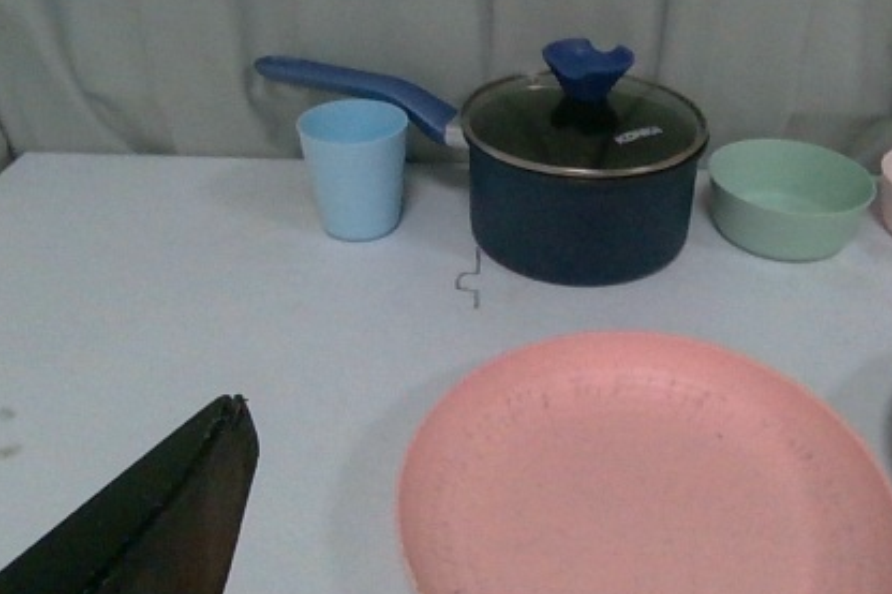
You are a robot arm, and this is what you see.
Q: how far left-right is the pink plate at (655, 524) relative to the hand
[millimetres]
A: 64 millimetres to the right
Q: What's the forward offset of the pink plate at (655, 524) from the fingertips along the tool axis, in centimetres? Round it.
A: 21 centimetres
